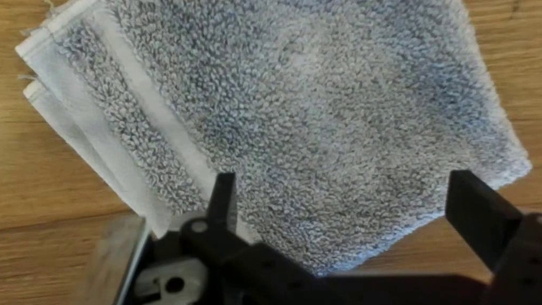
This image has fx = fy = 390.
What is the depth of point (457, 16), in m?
0.181
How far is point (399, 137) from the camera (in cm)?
20.4
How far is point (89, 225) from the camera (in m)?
0.223
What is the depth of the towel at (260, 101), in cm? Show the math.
Actual size ≈ 19.3 cm
Endpoints: (97, 170), (467, 16)
Size in pixels = √((467 − 97)² + (170 − 16)²) = 401 px
Depth = focal length × actual size / size in pixels = 390 × 19.3 / 401 = 18.8 cm
